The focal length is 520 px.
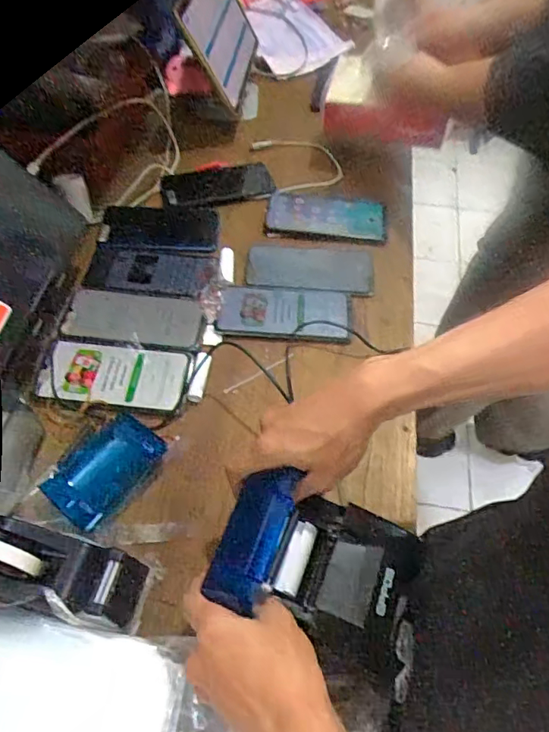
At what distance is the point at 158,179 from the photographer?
0.797 meters

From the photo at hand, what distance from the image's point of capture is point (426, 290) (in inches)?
62.27

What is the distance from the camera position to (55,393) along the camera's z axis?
0.568 metres

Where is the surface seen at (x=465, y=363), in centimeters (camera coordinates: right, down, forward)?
(13.4, -0.2, 36.3)

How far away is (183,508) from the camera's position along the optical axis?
50.8 cm

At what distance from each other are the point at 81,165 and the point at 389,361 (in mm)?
852

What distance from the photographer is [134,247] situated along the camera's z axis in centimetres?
70.2

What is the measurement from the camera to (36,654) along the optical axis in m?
0.405

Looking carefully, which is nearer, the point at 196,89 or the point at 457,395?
the point at 457,395

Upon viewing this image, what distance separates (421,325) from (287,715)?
1.368 metres

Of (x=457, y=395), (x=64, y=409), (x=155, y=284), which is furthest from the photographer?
(x=155, y=284)

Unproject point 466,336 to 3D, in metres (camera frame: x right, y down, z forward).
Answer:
(0.137, -0.021, 0.370)

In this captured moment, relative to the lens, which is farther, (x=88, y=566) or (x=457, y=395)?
(x=88, y=566)

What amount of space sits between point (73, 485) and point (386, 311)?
0.411 m

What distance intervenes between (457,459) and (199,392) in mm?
891

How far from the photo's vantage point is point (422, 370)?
0.372 meters

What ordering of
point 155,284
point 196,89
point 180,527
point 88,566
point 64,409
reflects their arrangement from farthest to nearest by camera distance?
point 196,89, point 155,284, point 64,409, point 180,527, point 88,566

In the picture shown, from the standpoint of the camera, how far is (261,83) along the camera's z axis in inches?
36.98

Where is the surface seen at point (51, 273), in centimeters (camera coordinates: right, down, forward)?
(-26.6, -11.0, 61.8)

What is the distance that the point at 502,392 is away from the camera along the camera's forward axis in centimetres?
37.1

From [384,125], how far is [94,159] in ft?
1.831

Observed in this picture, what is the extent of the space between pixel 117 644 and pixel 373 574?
21.4 cm
